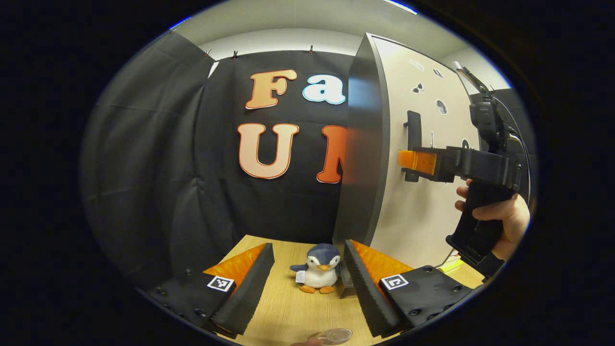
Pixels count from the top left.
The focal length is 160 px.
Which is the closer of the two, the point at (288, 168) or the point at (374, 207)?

point at (374, 207)

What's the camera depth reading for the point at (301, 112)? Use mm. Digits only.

761

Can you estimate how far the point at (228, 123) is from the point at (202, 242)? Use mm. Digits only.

828

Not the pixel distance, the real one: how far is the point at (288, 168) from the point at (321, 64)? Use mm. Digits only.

823

